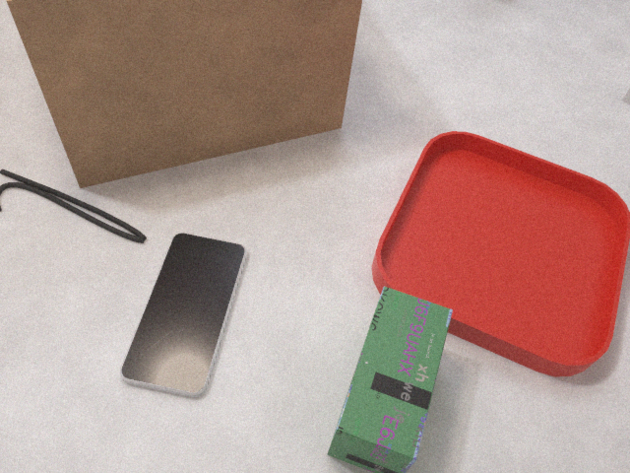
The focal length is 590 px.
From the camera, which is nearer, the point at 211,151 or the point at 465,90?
the point at 211,151

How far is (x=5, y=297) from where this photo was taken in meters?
0.54

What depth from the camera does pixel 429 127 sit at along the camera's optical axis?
2.328ft

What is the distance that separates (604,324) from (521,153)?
0.21 meters

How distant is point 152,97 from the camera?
21.88 inches

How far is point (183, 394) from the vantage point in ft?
1.63

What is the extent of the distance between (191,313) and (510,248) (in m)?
0.33

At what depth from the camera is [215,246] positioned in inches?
22.79

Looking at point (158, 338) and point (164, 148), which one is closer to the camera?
point (158, 338)

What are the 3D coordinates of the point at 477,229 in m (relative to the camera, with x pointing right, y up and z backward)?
(0.173, 0.008, -0.624)

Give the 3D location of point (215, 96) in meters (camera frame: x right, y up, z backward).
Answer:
(-0.099, 0.140, -0.584)

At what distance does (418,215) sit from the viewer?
2.062 ft

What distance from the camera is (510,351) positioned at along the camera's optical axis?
1.750 feet

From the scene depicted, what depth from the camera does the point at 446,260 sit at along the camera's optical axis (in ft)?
1.96

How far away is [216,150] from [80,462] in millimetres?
338

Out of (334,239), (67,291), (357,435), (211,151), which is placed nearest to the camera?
(357,435)

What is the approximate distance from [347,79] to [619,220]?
33.0 centimetres
